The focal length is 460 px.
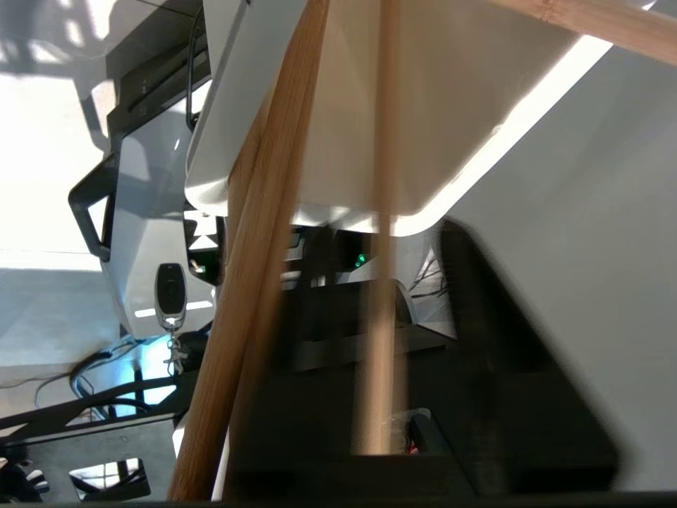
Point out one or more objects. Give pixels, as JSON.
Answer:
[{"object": "chopsticks", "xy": [263, 232]}]

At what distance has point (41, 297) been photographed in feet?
3.584

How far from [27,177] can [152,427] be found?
2.185 ft

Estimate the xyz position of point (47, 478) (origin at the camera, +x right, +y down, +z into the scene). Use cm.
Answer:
(-23.1, 17.8, 36.4)

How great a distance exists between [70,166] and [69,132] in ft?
0.250

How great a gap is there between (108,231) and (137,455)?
1.226ft

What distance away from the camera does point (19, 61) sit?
0.653m

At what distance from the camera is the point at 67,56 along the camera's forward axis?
65.7 cm

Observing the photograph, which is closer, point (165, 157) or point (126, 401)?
point (126, 401)

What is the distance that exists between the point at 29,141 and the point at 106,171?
0.303 meters

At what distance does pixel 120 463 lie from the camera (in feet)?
1.212

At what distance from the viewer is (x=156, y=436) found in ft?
1.178

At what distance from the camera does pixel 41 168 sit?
80.5cm

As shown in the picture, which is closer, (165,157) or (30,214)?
(165,157)

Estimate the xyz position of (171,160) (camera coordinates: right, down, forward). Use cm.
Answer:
(-19.3, -10.8, 53.4)

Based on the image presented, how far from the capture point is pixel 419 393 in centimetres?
39.7

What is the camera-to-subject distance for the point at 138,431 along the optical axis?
1.167 ft

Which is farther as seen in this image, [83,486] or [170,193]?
[170,193]
